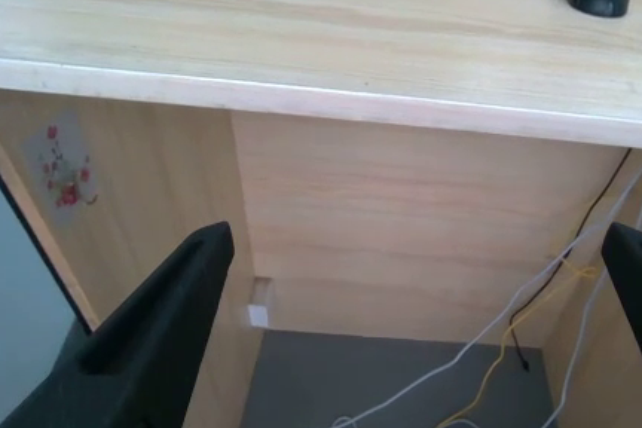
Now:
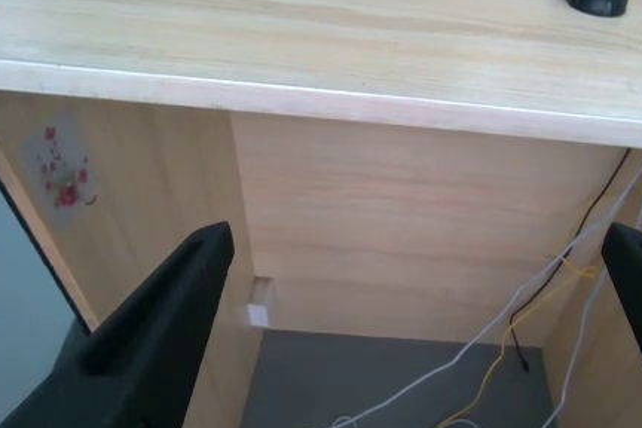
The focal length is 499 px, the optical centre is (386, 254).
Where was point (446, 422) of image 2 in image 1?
[446, 423]
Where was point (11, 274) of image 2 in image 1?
[11, 273]
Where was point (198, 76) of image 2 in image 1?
[201, 75]
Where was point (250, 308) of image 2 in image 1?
[250, 308]
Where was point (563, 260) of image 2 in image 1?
[564, 261]
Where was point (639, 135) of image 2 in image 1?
[641, 136]
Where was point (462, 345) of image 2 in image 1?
[463, 346]
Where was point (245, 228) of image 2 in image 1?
[246, 228]
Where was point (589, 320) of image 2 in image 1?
[589, 320]
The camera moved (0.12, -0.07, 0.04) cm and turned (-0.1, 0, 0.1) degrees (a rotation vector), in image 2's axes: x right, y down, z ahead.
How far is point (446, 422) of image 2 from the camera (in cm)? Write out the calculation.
In image 1: (446, 423)
Lens distortion: small
Corrected for the turn = (446, 423) rotated by (0.1, 0, -0.1) degrees = (446, 422)
Disparity in x = 446 - 446 = 0 px, too small to triangulate
Depth by eye ~ 116.4 cm
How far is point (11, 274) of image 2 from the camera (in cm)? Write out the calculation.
In image 1: (11, 273)
Lens distortion: small
Corrected for the turn = (11, 273) rotated by (0.1, 0, -0.1) degrees = (11, 273)
Disparity in y = 273 - 274 = -1 px, too small to triangulate
Depth by eye ~ 105.2 cm
